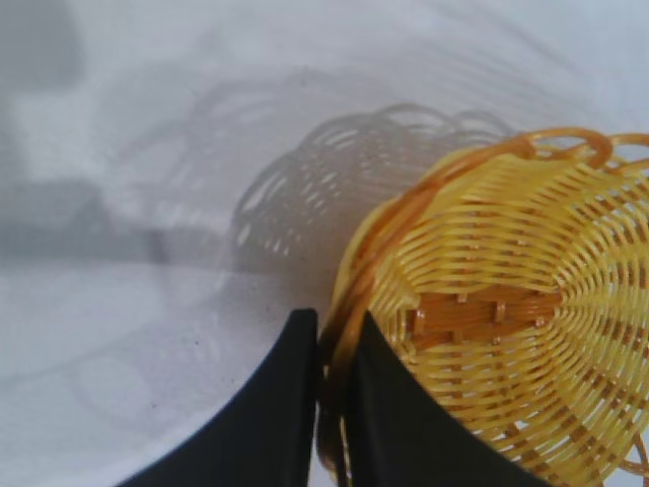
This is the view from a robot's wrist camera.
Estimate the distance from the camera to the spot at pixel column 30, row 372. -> 0.149 meters
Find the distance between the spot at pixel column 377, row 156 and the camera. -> 0.199 meters
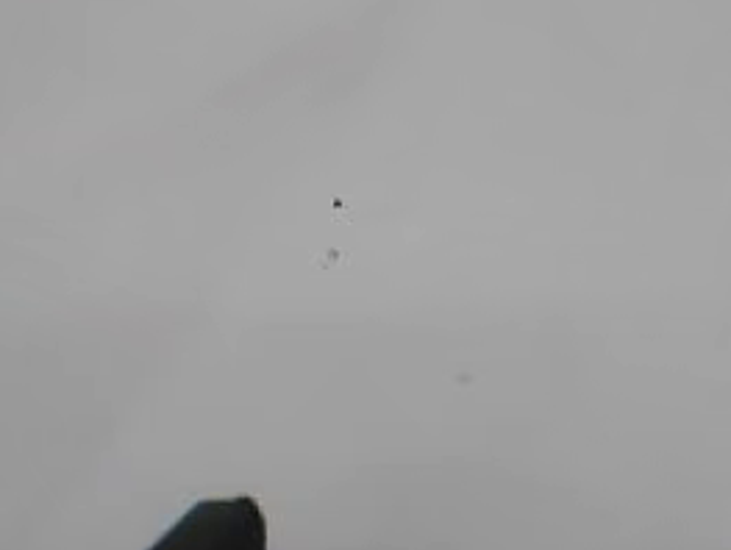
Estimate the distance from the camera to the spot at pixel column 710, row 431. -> 0.388 meters
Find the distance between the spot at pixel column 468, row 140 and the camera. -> 0.467 meters
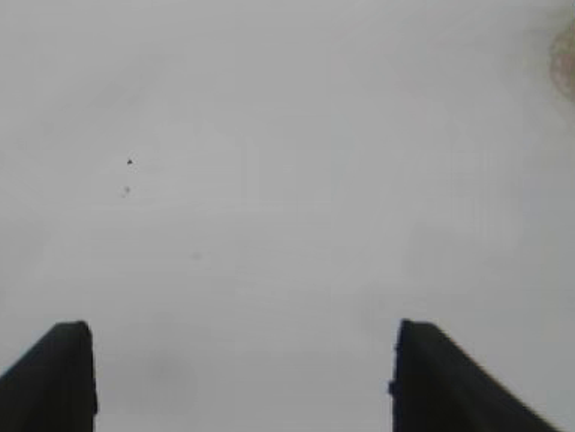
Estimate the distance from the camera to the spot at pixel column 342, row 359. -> 0.378 meters
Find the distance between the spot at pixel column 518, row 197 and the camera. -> 0.430 meters
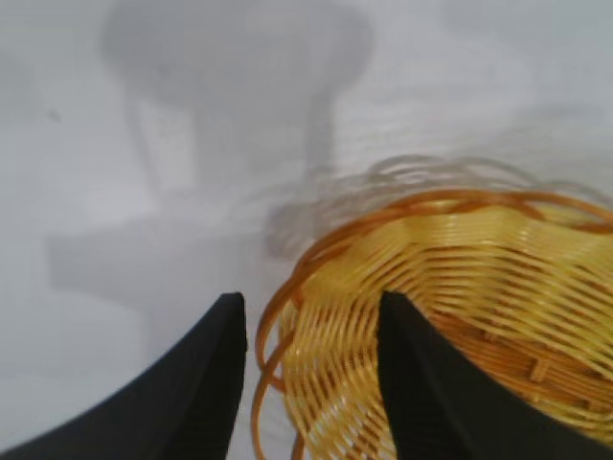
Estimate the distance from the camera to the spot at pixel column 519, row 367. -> 0.198 meters
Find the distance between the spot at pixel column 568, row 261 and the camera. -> 0.187 meters
